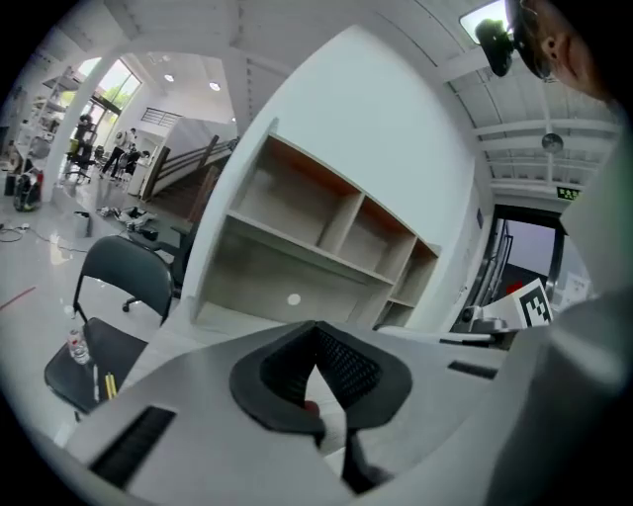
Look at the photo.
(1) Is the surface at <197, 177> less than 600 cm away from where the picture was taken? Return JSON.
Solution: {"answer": true}
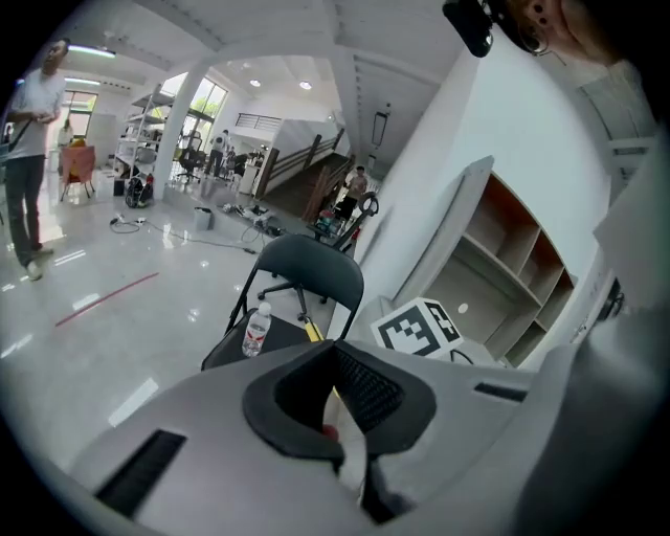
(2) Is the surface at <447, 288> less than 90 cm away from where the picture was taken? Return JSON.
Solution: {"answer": true}
